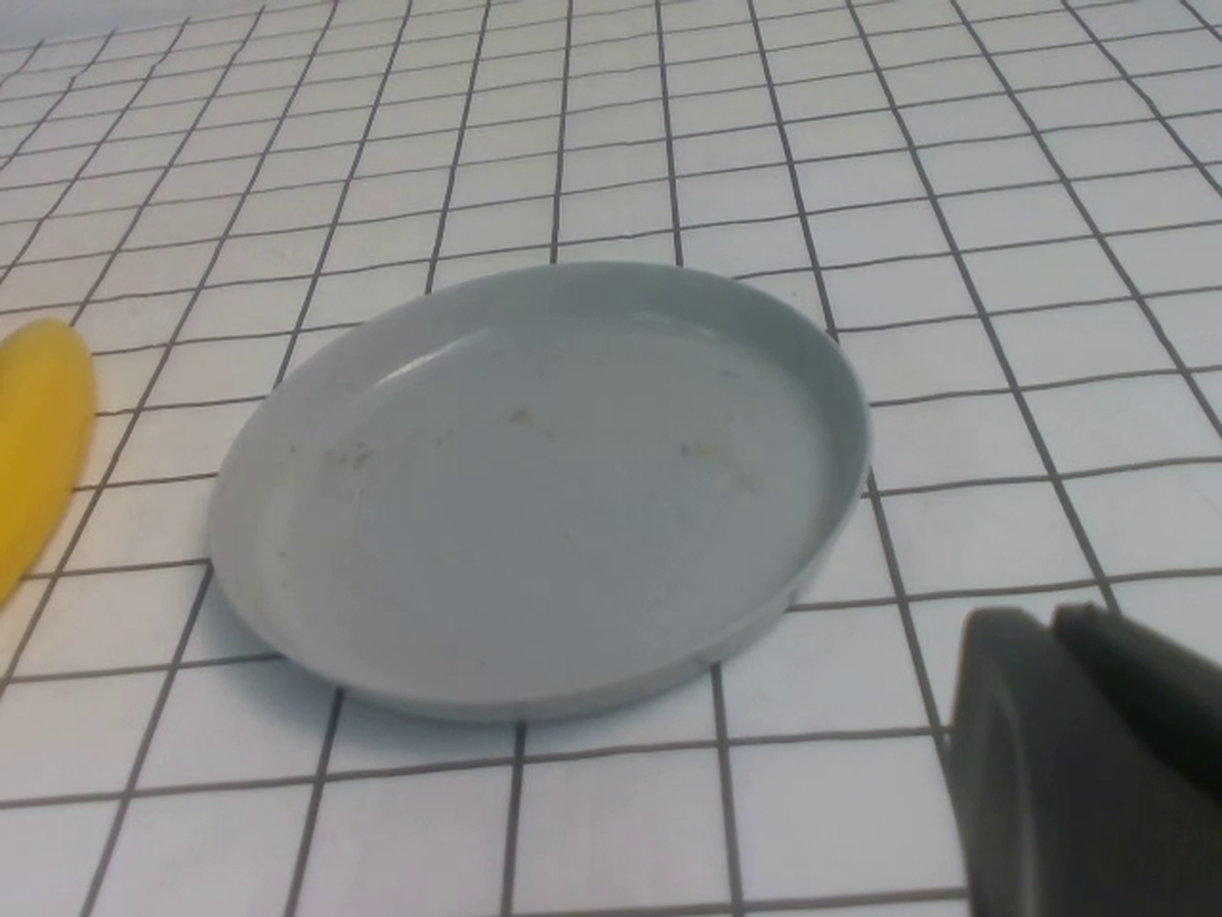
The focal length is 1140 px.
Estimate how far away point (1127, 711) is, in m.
0.093
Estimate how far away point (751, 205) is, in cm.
44.9
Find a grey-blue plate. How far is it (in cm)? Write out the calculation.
Location: (548, 486)
Opposite edges: (211, 534), (867, 452)
Size in pixels = √((867 − 211)² + (534 − 452)²) = 661 px
Physical size ≈ 18.3 cm
Distance = focal length × physical size / size in pixels = 1140 × 18.3 / 661 = 31.6 cm
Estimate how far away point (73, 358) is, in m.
0.386
